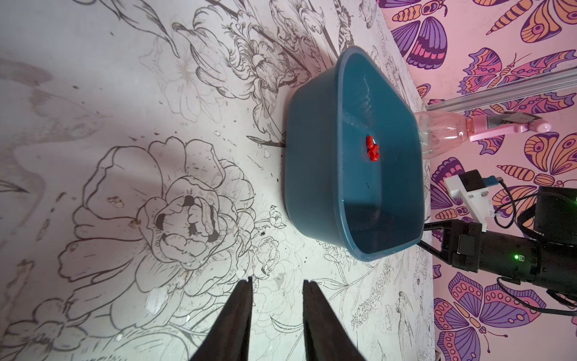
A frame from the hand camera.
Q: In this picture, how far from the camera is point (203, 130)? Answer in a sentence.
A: It's roughly 14.1 centimeters from the lens.
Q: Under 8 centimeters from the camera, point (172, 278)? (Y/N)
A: N
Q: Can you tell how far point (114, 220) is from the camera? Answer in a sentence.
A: Point (114, 220) sits about 10.5 centimeters away.
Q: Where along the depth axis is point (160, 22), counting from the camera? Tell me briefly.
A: About 12.7 centimeters.
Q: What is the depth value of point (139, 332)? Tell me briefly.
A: 10.9 centimeters or so.
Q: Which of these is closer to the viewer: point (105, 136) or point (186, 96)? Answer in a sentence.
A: Point (105, 136) is closer.
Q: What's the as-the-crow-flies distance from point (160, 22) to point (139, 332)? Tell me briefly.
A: Close to 17.1 centimeters.
